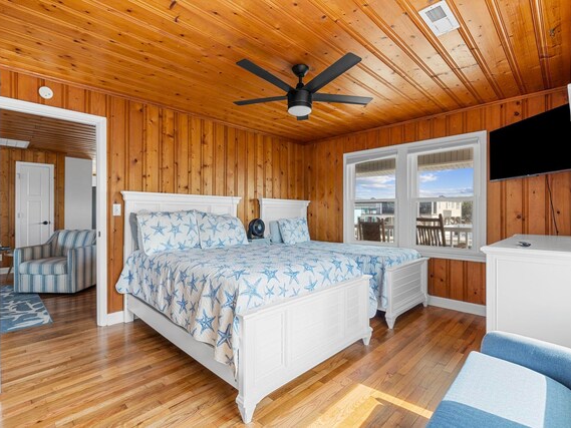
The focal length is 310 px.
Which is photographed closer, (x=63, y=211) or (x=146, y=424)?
(x=146, y=424)

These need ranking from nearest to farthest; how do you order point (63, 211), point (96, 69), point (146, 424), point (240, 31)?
point (146, 424)
point (240, 31)
point (96, 69)
point (63, 211)

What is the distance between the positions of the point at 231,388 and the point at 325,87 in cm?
270

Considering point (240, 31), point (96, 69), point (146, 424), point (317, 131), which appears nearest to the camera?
point (146, 424)

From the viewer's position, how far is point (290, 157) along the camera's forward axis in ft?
16.7

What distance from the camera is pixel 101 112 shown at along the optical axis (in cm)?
308

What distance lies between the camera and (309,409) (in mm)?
1819

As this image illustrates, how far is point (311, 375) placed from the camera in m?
2.19

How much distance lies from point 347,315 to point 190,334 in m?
1.20

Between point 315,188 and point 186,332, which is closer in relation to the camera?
point 186,332

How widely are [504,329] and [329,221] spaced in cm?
313

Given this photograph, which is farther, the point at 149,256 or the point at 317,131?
the point at 317,131

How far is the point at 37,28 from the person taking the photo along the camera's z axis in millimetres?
2037

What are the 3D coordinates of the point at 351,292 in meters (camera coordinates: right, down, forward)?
(0.53, 0.63, 2.50)

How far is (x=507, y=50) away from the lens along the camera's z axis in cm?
233

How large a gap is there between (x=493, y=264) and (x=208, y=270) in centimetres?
186

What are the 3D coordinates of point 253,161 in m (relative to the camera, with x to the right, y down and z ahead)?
(-0.48, -0.77, 4.55)

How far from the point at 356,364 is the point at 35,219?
638 cm

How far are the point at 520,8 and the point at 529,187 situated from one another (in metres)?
1.98

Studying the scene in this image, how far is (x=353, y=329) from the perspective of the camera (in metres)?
2.52

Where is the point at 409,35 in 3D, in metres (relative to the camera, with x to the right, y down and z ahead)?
(0.86, -1.23, 2.14)

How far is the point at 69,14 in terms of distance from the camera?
1.89m

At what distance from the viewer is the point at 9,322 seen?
306 centimetres
